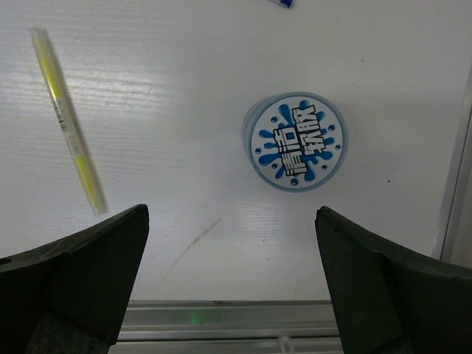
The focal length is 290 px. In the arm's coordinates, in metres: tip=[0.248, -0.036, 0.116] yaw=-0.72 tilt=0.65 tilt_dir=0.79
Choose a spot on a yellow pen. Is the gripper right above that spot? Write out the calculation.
Yellow pen: pixel (43, 48)
Going straight down, the gripper lands at: (231, 170)
Error right in the image ≈ -0.143 m
Error up in the image ≈ 0.098 m
Image right, in the arm's axes = (cos(yaw), sin(yaw)) = (cos(-0.72), sin(-0.72)) = (0.752, -0.659)
Image up, in the arm's axes = (-sin(yaw), cos(yaw)) = (0.659, 0.752)
Move = error right × image right + error up × image up = -0.143 × (0.752, -0.659) + 0.098 × (0.659, 0.752) = (-0.043, 0.168) m
New position = tip + move = (0.248, -0.036) + (-0.043, 0.168) = (0.205, 0.132) m
Length of the move = √((-0.043)² + 0.168²) = 0.173 m
Lined up (within 0.02 m)? 0.173 ≥ 0.02, so no
